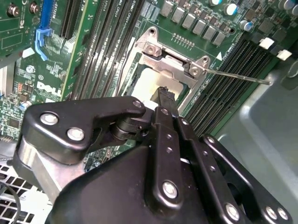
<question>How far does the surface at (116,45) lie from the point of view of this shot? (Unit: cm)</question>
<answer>16.6 cm</answer>
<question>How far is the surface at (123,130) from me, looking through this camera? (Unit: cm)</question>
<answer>11.0 cm</answer>
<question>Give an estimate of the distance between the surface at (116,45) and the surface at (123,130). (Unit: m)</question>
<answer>0.091 m</answer>
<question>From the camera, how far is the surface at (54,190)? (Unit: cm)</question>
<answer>6.4 cm</answer>
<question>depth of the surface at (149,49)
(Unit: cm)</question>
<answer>16.5 cm</answer>
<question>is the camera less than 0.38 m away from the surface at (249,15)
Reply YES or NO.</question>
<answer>YES</answer>
